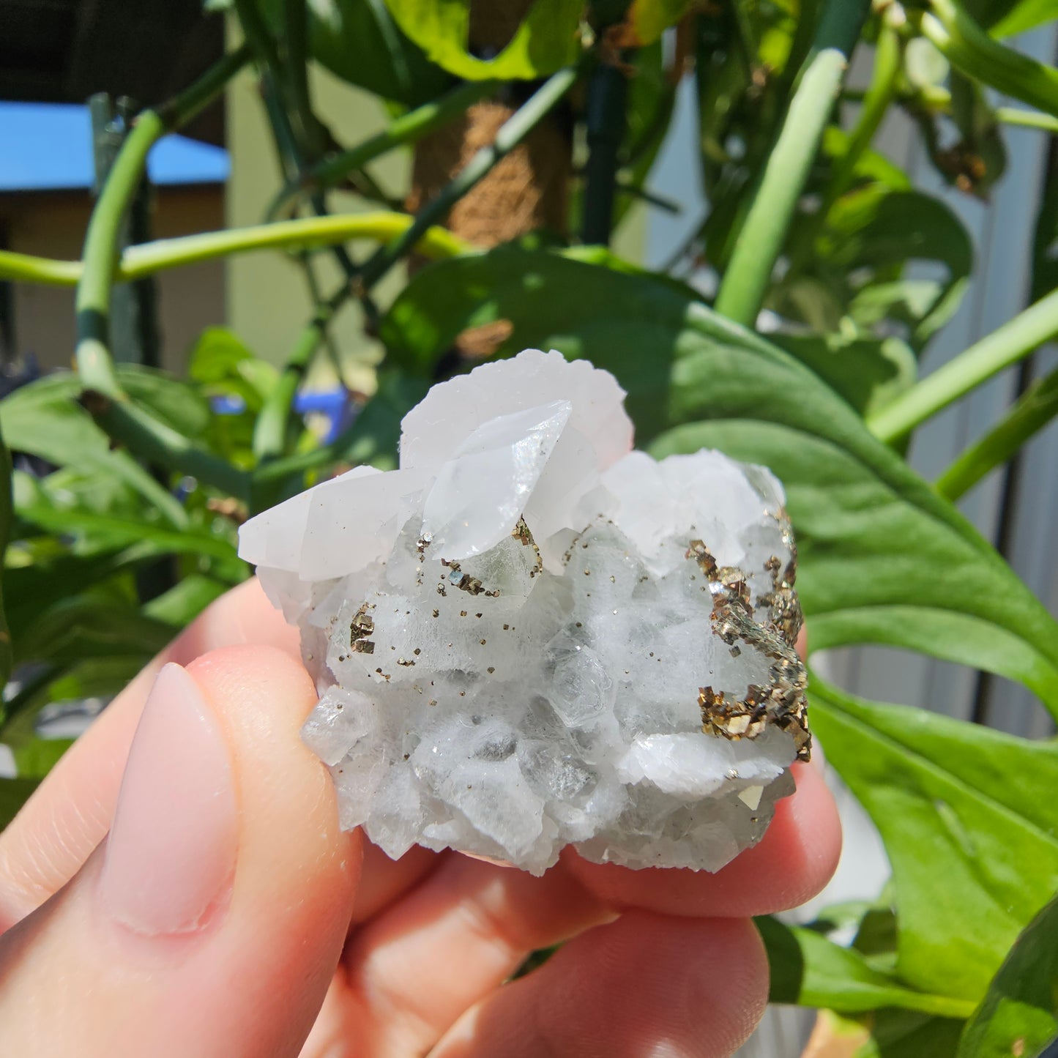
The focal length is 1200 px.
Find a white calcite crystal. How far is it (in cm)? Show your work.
Pixel: (544, 630)
Edge pixels: (285, 503), (802, 756)
Span in the image = √((802 - 285)² + (756 - 503)²) = 576 px
True span ≈ 4.0 cm
Distance = focal length · true span / span in the image = 1200 · 4.0 / 576 = 8.3 cm
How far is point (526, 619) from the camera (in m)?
0.085
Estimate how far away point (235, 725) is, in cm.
8.1
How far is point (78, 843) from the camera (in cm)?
9.9
